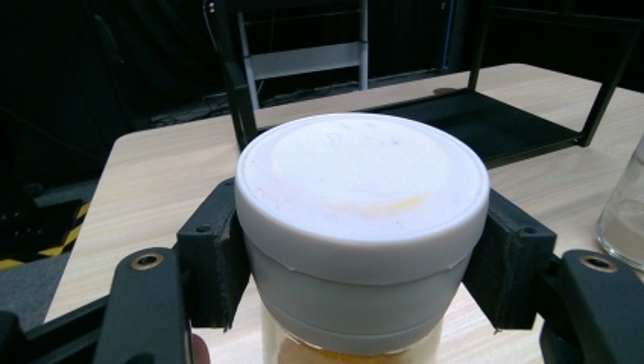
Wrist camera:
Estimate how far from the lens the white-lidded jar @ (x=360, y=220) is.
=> approx. 6 cm
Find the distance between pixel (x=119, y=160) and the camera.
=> approx. 44 cm
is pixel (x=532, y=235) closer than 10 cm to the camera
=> yes
